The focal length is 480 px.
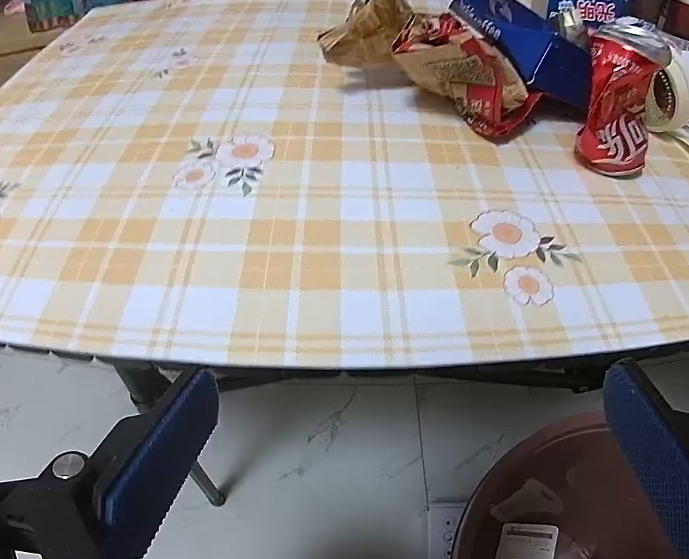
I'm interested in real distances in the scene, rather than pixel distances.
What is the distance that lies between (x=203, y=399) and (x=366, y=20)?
294 millimetres

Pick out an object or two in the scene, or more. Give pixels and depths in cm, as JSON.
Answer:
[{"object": "crushed can", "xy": [621, 108], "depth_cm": 26.3}, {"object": "table", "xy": [23, 271], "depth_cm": 22.9}]

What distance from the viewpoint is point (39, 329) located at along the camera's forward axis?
205 millimetres

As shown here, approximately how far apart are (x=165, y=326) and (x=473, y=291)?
148mm

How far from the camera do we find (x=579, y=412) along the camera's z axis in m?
0.697

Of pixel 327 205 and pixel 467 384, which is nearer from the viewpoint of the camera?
pixel 327 205

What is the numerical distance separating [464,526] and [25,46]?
2.933 feet

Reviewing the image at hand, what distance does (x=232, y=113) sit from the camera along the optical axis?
337 millimetres

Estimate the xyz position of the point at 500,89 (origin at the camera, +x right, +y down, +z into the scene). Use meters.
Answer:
(0.103, -0.127, 0.290)

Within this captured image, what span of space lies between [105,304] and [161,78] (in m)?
0.254

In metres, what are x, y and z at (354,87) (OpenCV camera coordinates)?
(0.006, -0.155, 0.367)

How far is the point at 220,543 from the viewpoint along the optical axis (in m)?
0.572

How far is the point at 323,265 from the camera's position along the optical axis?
0.239 m

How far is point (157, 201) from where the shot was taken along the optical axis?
269 millimetres

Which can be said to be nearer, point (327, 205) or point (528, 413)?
point (327, 205)

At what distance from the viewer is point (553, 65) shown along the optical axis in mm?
295

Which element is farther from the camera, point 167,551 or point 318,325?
point 167,551

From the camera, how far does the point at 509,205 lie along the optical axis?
10.68 inches
